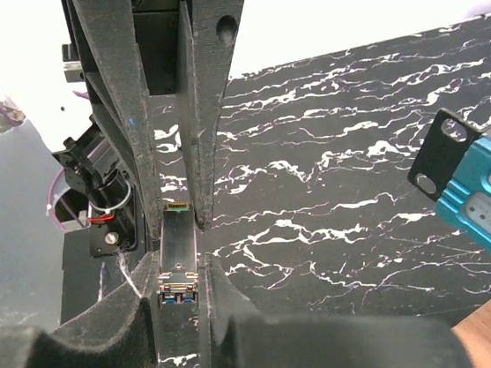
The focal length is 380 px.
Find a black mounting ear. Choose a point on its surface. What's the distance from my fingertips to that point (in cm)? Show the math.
Where the fingertips would meet: at (181, 261), depth: about 14.9 cm
Black mounting ear: at (441, 154), depth: about 16.7 cm
Forward = object depth - fingertip depth = 16.7 - 14.9 = 1.8 cm
Right of the fingertips: about 11.3 cm
Down from the fingertips: about -4.4 cm
Straight-line distance = sqrt(forward^2 + right^2 + down^2) = sqrt(1.8^2 + 11.3^2 + (-4.4)^2) = 12.3 cm
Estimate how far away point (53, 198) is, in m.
0.63
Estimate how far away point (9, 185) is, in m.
0.67
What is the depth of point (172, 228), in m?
0.15
